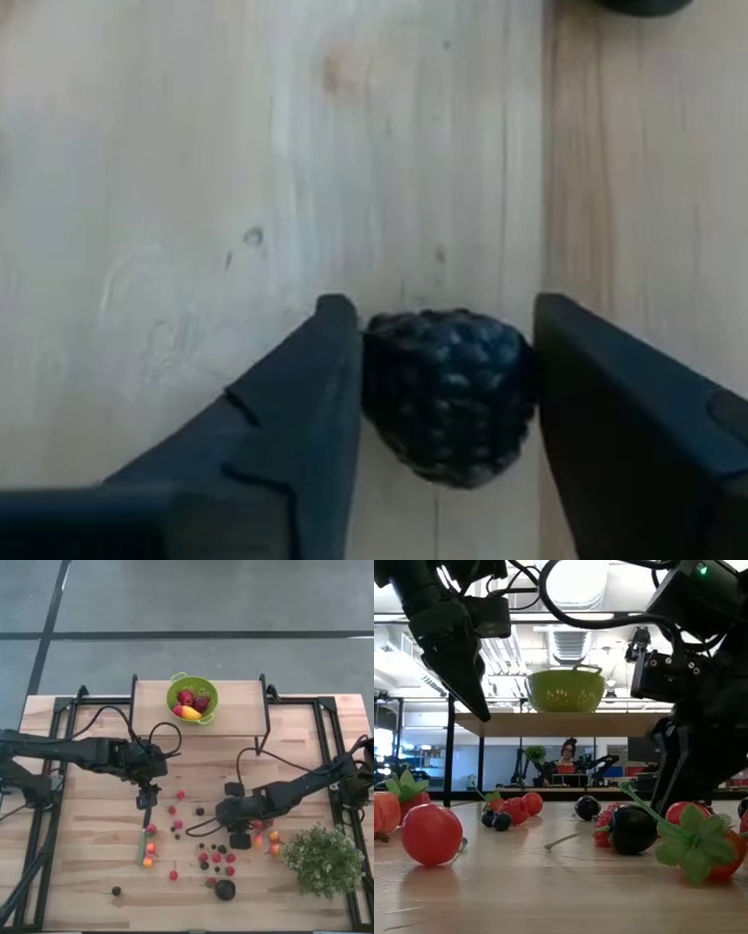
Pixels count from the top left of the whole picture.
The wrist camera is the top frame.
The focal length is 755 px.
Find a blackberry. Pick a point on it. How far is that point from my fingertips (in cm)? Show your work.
Where the fingertips would meet: pixel (463, 340), depth ~ 10.9 cm
Blackberry: pixel (448, 392), depth ~ 9.7 cm
Forward = object depth - fingertip depth = 9.7 - 10.9 = -1.2 cm
Right of the fingertips ~ -0.3 cm
Down from the fingertips ~ 0.5 cm
Distance = sqrt(forward**2 + right**2 + down**2) = sqrt((-1.2)**2 + (-0.3)**2 + 0.5**2) = 1.3 cm
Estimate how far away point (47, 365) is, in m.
0.110
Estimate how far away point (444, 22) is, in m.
0.124
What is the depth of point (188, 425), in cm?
6.8
